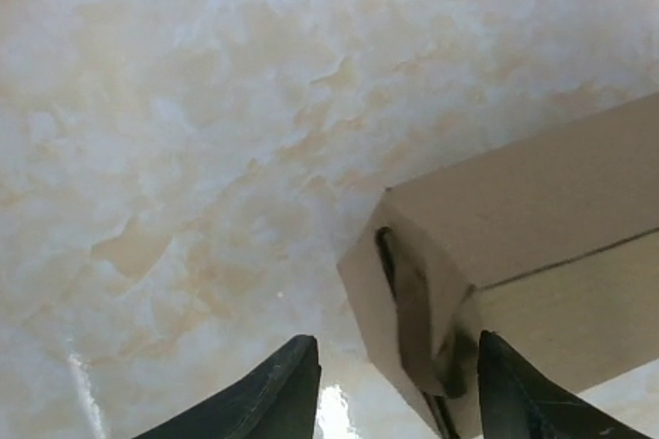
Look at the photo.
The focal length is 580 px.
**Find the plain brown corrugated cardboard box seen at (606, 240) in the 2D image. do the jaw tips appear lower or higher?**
lower

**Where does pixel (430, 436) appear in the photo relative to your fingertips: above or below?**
below

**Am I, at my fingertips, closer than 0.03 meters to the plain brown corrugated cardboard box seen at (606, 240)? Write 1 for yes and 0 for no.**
0

